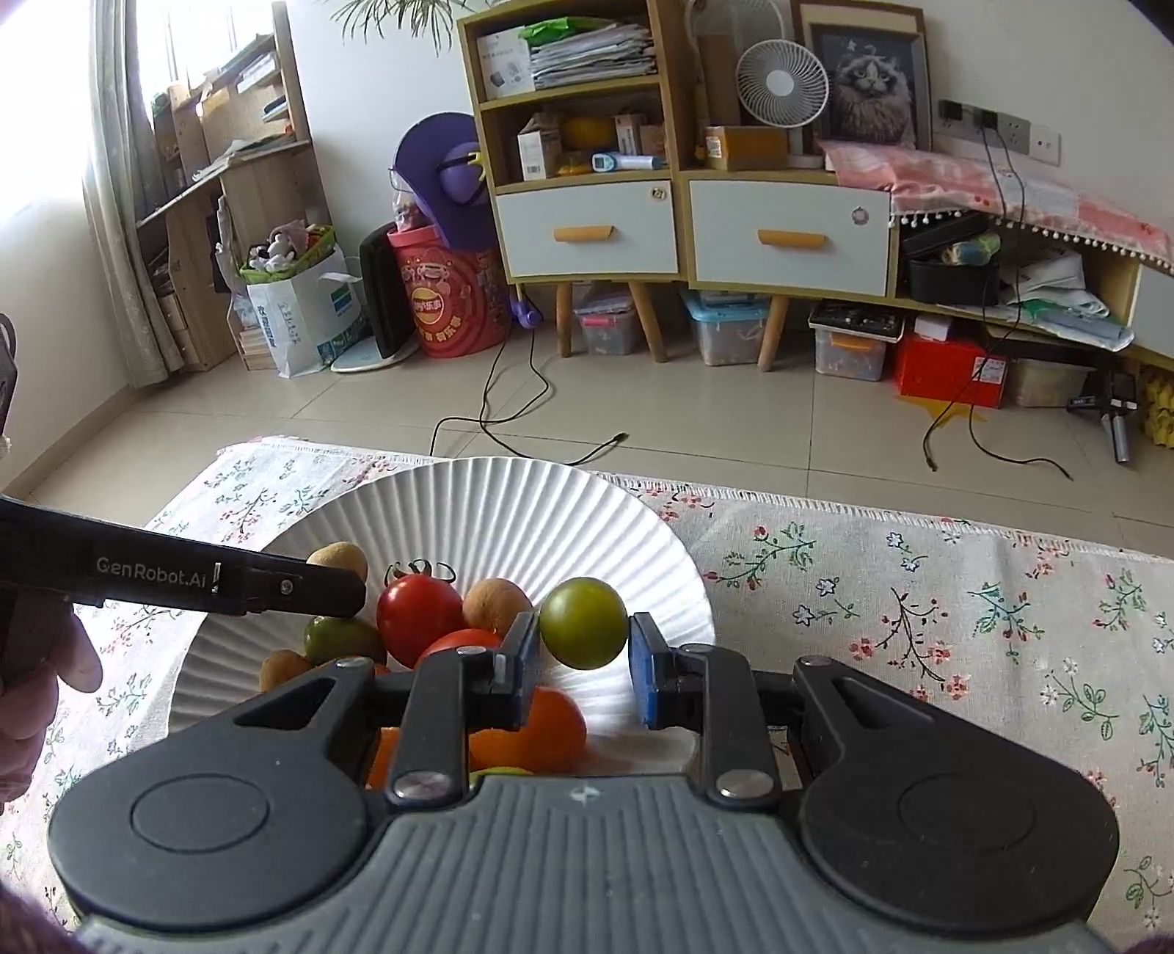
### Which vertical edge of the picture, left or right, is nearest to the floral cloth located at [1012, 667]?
Right.

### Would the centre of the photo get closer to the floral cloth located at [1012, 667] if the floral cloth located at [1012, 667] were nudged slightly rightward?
No.

